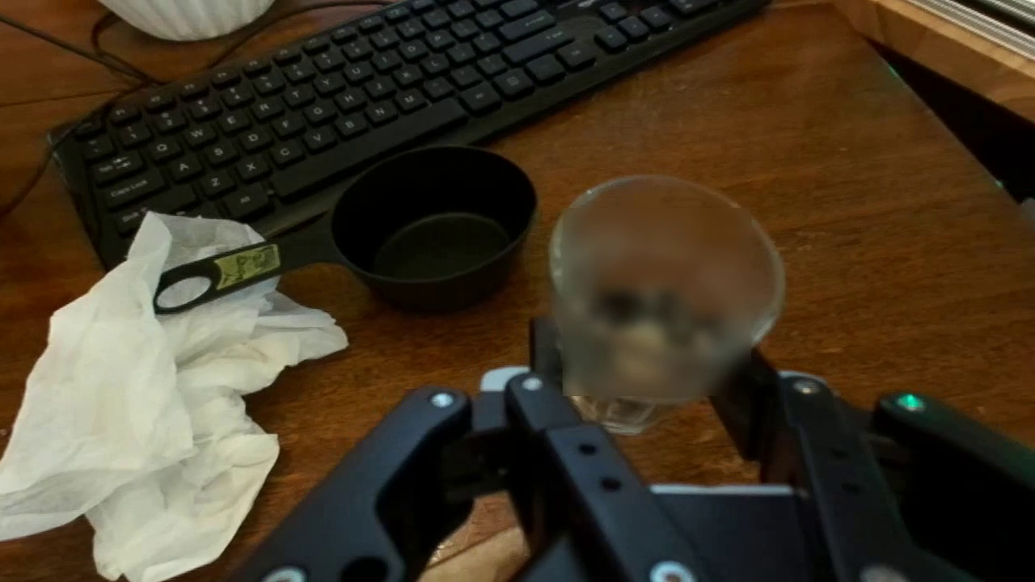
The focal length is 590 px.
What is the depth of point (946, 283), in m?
0.287
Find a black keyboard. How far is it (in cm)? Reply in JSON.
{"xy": [323, 106], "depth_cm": 33.5}
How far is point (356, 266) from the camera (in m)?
0.246
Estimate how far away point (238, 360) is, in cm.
23.8
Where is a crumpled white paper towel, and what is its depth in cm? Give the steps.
Position in the image: (162, 388)
Edge pixels: (47, 338), (271, 470)
Span in pixels = √((271 - 47)² + (470 - 338)²) = 260 px
True span ≈ 9.8 cm
Depth = focal length × true span / span in pixels = 590 × 9.8 / 260 = 22.2 cm
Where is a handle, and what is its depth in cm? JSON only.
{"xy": [244, 267], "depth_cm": 24.8}
